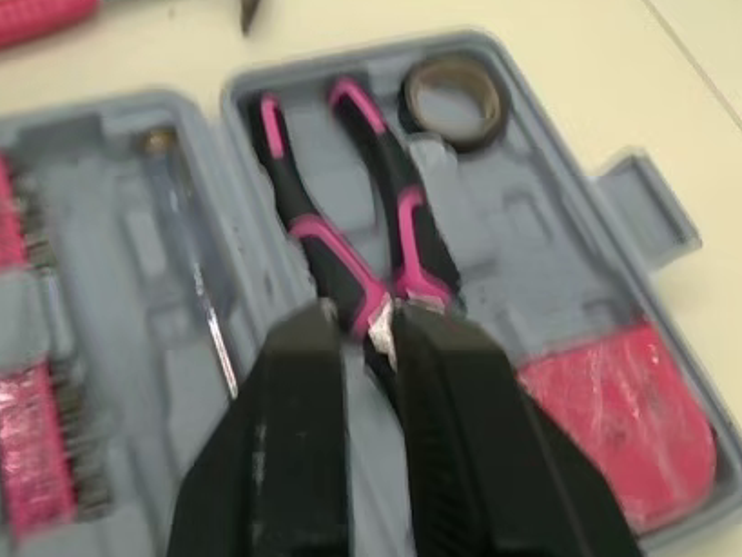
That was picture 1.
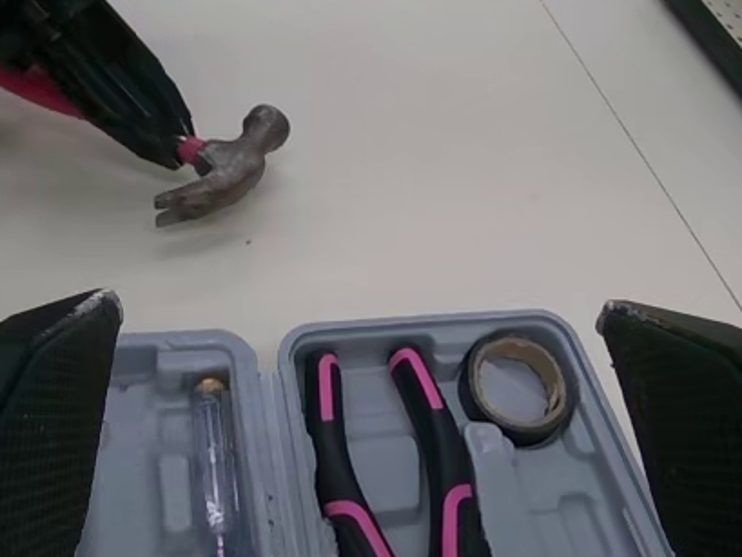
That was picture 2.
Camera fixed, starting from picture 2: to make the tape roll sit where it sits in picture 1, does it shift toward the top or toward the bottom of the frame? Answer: toward the top
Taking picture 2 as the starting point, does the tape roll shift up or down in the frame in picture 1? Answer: up
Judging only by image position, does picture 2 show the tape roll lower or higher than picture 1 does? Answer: lower
